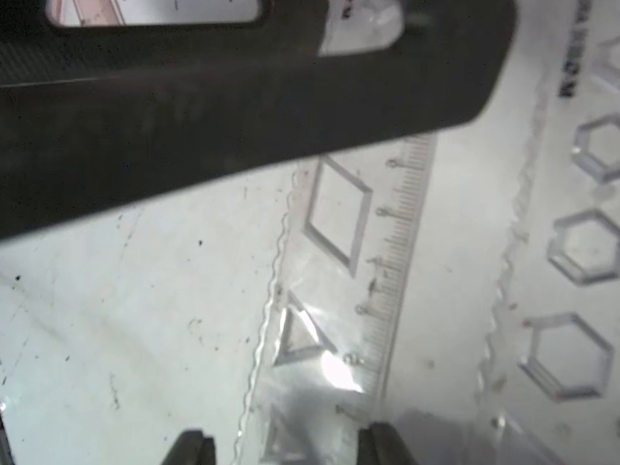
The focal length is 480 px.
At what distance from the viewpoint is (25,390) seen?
0.535 ft

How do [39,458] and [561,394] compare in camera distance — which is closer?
[561,394]

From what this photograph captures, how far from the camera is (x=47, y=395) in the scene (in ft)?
0.517

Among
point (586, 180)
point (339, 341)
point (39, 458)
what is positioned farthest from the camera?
point (39, 458)

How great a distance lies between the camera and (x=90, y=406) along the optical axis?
14.8 centimetres

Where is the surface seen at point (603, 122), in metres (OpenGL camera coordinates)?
(0.053, 0.019, -0.088)

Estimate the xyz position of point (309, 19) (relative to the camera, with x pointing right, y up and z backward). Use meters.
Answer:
(0.000, 0.047, -0.110)

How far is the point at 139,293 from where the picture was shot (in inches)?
5.53

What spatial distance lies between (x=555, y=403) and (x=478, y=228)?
3.1 cm

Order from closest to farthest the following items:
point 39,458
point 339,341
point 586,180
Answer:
1. point 586,180
2. point 339,341
3. point 39,458

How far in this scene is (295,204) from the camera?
0.117 m

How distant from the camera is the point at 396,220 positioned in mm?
105

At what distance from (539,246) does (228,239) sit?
0.238 feet

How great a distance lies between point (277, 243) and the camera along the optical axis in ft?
0.391

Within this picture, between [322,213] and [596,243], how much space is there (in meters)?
0.054

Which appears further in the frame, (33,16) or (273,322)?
(273,322)

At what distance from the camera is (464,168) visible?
0.324 feet

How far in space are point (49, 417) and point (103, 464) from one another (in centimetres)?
2.9

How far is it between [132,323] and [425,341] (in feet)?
0.281

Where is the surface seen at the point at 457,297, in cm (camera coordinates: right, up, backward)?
(2.9, -1.1, -9.9)

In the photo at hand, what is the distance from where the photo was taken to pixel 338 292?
0.111 metres

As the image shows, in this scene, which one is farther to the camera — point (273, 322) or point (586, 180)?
point (273, 322)

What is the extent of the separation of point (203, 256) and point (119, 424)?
0.053 m
